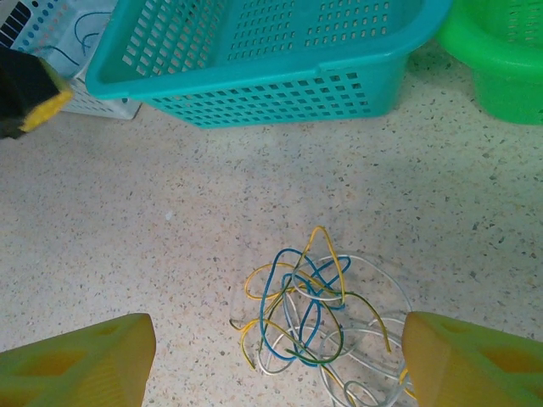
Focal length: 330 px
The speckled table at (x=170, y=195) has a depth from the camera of 32.7 centimeters.
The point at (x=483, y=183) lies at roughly 22.1 centimeters from the camera.
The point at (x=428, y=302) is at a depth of 20.8 centimeters.
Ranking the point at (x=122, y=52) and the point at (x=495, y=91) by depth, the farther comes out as the point at (x=122, y=52).
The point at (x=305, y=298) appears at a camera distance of 23.8 centimeters.
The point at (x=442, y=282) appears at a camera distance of 20.9 centimeters.
